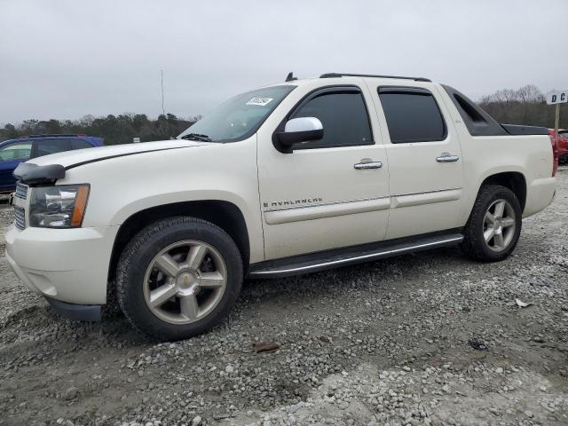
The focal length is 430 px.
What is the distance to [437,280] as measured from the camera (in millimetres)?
3830

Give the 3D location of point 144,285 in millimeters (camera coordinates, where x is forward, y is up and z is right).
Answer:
(2607, -443, -856)

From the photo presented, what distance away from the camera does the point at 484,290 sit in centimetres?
357

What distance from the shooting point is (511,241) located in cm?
437

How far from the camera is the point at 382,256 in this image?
3529 millimetres

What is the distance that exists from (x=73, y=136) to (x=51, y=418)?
9.68 m

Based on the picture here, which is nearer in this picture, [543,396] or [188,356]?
[543,396]

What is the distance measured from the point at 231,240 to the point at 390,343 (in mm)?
1238

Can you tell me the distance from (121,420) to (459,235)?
325 centimetres

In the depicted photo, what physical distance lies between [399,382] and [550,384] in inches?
31.6

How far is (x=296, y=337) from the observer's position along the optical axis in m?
2.81

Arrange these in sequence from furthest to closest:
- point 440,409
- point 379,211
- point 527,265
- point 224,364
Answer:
1. point 527,265
2. point 379,211
3. point 224,364
4. point 440,409

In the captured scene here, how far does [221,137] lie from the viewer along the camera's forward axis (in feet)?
10.6

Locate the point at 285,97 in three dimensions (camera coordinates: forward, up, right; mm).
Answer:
(3232, 880, 10)

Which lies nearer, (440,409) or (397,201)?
(440,409)

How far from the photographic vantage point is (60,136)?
10242mm

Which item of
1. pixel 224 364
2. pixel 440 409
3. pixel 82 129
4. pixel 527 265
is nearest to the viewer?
pixel 440 409

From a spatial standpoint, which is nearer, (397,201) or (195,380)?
(195,380)

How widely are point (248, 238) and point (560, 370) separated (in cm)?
203

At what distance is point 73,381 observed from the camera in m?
2.37

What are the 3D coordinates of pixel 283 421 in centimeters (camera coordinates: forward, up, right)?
(200, -98, 0)

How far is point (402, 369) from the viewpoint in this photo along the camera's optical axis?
2.43 m

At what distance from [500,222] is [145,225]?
11.4 ft
